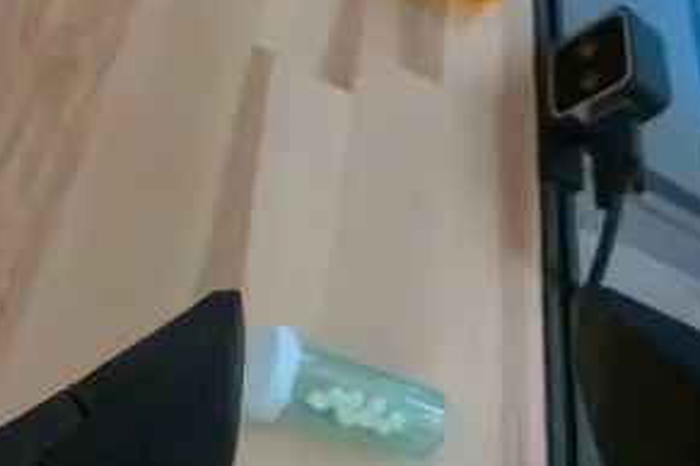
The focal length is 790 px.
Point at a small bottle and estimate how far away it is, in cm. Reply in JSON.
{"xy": [310, 387], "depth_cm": 22.1}
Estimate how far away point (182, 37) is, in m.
0.277
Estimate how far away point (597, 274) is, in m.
0.332
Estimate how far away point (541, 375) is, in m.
0.302
